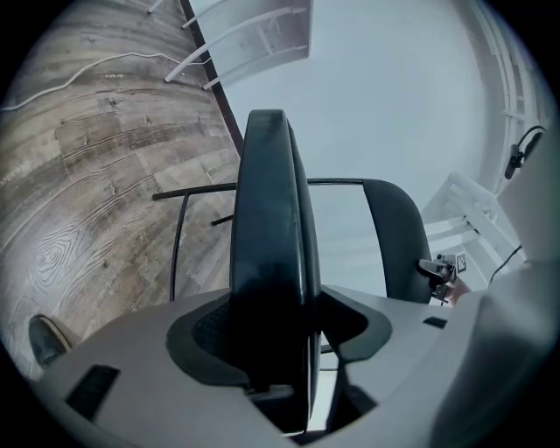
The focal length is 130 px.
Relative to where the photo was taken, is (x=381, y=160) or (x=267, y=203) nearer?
(x=267, y=203)

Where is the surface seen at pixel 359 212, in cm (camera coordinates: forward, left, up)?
(116.8, -76.1, 12.1)

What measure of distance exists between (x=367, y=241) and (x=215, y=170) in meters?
1.22

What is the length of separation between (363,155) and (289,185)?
112.4 centimetres

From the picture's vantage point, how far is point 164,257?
39.6cm

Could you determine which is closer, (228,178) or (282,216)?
(282,216)

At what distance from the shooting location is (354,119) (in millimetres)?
731

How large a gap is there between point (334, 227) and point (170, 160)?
4.386 ft

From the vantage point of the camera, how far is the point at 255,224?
103mm

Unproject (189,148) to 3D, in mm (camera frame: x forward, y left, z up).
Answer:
(550, 474, 398)

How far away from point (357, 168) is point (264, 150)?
1119 mm

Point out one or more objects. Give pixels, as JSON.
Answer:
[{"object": "dark skirting board", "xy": [216, 88]}]

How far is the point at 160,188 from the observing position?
1.343 ft

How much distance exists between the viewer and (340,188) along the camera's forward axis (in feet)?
3.47

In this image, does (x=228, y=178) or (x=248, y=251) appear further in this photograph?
(x=228, y=178)

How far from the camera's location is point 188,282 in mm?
476

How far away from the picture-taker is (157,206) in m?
0.40

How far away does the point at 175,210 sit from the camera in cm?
47.2
